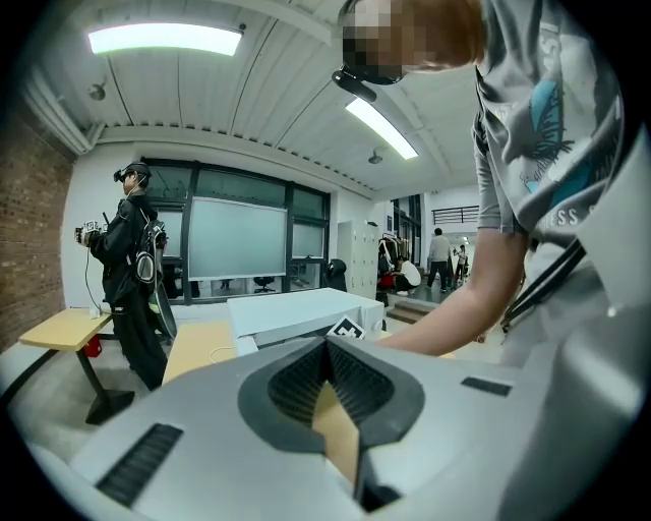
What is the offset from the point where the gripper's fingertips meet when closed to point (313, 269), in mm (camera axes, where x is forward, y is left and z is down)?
(3328, 280, 144)

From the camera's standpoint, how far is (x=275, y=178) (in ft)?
8.97

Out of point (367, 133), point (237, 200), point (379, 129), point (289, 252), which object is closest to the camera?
point (379, 129)

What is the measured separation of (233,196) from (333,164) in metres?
2.00

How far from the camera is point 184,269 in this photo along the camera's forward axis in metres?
1.84

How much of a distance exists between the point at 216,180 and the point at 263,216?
105.9 centimetres

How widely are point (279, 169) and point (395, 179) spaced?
2625 millimetres

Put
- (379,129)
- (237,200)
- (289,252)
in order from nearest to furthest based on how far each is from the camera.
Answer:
(379,129) < (237,200) < (289,252)

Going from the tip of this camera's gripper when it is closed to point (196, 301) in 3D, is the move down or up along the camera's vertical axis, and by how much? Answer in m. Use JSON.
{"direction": "down", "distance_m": 0.622}

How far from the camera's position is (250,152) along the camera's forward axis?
2009 mm

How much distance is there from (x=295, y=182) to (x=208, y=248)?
2.13 metres

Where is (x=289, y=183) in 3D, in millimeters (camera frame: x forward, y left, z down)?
(2927, 753, -1589)

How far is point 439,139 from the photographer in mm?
1664

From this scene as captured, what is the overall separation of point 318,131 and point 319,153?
21.76 inches

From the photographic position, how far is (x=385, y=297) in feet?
12.07

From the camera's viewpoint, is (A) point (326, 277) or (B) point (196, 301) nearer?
(A) point (326, 277)

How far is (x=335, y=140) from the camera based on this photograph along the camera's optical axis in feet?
6.86

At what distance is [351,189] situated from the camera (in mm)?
3483

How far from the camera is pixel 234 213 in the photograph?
91.65 inches

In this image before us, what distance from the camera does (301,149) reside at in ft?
7.57

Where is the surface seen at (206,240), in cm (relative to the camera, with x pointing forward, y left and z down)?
(206.8, 188.6, -31.5)

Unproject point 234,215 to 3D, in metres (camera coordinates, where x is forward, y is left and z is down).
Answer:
(2.335, 1.558, -0.773)

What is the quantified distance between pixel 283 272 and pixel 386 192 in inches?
127.73

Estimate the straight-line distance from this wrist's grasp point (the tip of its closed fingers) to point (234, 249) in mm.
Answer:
2754

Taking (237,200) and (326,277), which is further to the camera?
(237,200)

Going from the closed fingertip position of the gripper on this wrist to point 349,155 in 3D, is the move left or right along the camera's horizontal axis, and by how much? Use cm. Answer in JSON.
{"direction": "right", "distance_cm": 42.3}

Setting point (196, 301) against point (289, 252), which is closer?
point (196, 301)
